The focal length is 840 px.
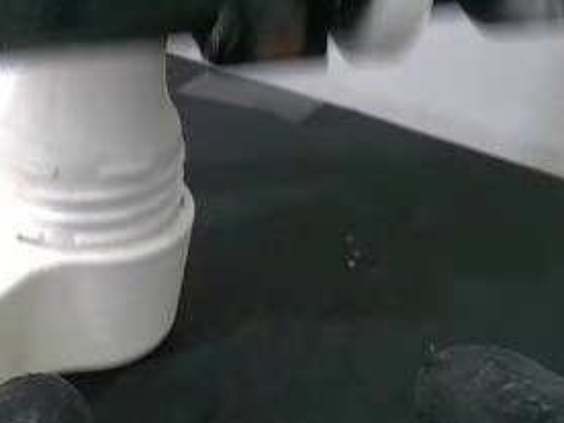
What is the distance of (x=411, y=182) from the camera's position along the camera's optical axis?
0.370 m

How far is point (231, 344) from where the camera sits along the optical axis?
258mm

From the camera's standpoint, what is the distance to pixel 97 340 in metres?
0.221

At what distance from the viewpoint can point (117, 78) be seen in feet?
0.630

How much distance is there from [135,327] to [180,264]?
0.022m

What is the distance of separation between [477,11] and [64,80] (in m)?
0.092

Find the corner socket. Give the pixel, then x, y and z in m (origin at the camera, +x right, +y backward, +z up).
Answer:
[80, 254], at (-0.050, -0.204, -0.011)

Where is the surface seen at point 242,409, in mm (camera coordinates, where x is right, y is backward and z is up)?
(-11, -235, -57)

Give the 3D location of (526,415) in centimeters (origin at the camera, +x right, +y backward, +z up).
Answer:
(2.3, -7.8, -1.9)

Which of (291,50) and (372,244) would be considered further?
(372,244)

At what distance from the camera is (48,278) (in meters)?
0.200

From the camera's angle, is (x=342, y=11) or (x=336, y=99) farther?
(x=336, y=99)

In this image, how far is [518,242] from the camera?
34.0 centimetres

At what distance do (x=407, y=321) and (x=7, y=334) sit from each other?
142mm

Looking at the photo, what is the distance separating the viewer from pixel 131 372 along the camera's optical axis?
239mm

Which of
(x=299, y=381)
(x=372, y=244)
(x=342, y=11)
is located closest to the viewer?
(x=342, y=11)

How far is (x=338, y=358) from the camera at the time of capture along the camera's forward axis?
0.855 ft

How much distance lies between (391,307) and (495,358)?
0.651ft
